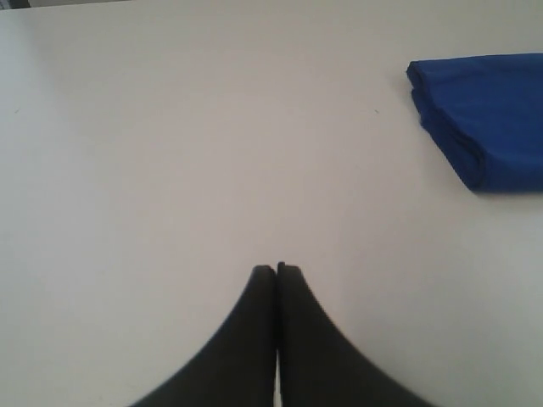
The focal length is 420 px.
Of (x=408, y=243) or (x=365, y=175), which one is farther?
(x=365, y=175)

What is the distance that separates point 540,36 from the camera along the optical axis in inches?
19.93

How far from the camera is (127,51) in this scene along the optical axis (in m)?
0.52

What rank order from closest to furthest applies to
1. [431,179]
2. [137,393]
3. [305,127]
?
1. [137,393]
2. [431,179]
3. [305,127]

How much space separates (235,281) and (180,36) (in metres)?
0.39

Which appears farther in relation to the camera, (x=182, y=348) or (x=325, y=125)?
(x=325, y=125)

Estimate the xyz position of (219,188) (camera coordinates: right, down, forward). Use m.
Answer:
(-0.040, 0.003, 0.330)

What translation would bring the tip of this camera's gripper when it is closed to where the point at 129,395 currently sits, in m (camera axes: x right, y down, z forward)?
(-0.073, 0.075, 0.094)

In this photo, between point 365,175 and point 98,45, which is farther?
point 98,45

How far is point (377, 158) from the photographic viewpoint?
13.84 inches

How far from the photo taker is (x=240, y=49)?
51.4 centimetres

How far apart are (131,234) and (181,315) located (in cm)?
7.9

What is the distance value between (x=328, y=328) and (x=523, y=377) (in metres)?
0.19

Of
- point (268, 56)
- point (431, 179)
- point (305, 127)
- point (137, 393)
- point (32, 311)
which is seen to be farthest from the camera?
point (268, 56)

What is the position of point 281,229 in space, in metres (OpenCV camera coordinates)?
(0.008, 0.032, 0.296)

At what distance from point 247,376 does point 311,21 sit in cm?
56.4

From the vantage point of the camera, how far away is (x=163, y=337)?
0.24 m

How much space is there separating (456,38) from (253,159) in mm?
326

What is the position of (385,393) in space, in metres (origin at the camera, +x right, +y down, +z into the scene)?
(0.017, 0.031, 0.062)

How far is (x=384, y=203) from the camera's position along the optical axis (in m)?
0.31

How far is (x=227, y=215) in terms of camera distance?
307 mm

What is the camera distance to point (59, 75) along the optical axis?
1.570 ft

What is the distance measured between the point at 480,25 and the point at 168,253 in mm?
488

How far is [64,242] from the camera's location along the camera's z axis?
293 mm

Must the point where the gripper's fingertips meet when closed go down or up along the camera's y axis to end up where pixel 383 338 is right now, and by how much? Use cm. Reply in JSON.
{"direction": "down", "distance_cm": 5.3}

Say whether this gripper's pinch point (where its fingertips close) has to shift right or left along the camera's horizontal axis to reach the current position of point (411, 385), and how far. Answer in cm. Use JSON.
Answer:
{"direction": "right", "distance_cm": 7.0}

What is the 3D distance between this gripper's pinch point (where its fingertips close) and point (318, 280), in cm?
14.8
